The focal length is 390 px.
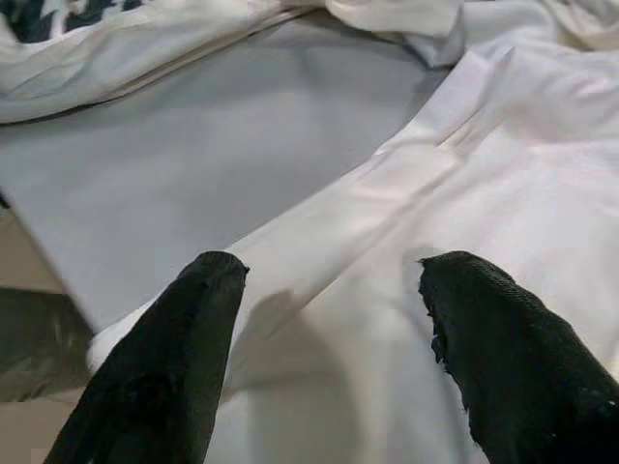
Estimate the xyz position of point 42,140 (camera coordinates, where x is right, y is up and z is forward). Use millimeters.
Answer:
(-140, 46, 202)

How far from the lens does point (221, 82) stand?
219mm

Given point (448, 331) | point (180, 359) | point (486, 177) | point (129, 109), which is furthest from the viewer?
point (129, 109)

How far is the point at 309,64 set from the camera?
0.720ft

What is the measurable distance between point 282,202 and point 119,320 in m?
0.071

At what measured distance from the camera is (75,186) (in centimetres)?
18.0

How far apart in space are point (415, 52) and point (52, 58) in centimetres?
20.2

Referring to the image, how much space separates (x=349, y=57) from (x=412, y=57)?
3.4 cm

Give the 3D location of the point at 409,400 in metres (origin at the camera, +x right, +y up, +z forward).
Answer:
(0.026, -0.045, 0.101)

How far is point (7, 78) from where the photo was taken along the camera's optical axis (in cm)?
21.0

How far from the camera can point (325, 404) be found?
0.104m

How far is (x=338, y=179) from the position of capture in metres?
0.159

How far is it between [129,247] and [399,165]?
0.375 feet

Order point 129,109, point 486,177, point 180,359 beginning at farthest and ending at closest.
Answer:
point 129,109
point 486,177
point 180,359

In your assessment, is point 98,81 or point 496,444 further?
point 98,81

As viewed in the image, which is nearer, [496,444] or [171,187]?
[496,444]

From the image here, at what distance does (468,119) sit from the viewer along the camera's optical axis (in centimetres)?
17.3

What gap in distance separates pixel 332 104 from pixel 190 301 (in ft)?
0.478

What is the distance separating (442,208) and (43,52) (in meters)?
0.234

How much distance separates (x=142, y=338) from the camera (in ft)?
0.217

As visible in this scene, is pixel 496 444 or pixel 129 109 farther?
pixel 129 109

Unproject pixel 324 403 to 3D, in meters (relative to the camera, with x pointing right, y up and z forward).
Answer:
(0.004, -0.047, 0.104)

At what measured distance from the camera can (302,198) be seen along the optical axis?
152mm
